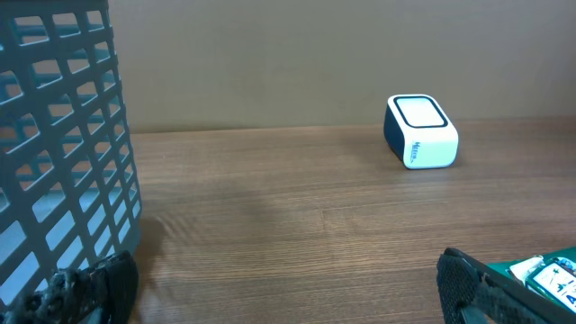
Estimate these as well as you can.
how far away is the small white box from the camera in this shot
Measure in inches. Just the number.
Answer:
17.6
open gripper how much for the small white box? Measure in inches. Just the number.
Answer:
4.6
